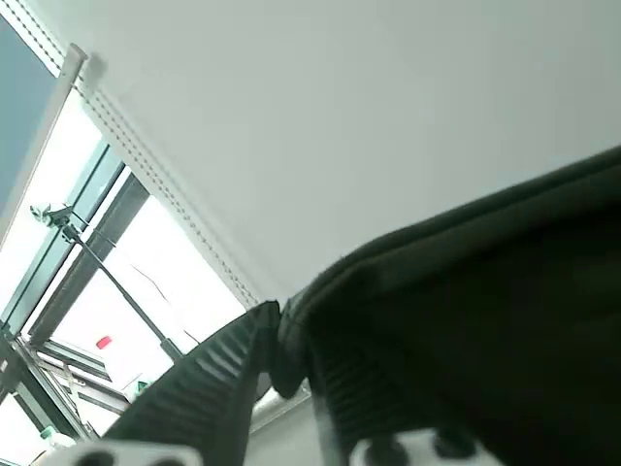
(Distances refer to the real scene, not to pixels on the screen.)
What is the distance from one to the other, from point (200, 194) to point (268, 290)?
0.538ft

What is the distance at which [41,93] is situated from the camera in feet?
2.31

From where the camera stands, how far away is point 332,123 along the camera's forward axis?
1.694 ft

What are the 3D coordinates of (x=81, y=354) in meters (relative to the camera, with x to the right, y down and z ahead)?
(-0.637, 0.339, 1.236)

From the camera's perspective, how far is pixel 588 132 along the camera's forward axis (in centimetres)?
42.9

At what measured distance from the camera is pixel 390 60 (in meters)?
0.47

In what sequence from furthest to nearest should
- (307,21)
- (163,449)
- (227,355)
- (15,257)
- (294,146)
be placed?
(15,257) → (294,146) → (307,21) → (227,355) → (163,449)

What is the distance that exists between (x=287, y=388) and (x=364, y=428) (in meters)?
0.05

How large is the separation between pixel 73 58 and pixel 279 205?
343mm

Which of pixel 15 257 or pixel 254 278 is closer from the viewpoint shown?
pixel 254 278

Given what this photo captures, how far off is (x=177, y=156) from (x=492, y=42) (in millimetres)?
404

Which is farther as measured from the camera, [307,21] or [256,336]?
[307,21]

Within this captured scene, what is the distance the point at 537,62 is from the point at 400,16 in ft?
0.47

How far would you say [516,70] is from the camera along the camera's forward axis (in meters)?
0.44

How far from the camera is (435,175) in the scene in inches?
19.54

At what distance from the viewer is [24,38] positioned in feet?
2.06

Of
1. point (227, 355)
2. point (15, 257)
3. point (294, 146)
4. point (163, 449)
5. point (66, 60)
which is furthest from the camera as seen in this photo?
point (15, 257)

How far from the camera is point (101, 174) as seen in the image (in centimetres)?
88.9

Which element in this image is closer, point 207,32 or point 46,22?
point 207,32

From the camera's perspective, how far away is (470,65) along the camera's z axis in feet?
1.48

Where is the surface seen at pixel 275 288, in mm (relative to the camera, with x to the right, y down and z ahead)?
(-48, 78, 625)

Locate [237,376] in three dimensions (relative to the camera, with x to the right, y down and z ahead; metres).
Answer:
(-0.016, 0.032, 0.098)

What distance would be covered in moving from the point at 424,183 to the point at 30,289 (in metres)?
1.08
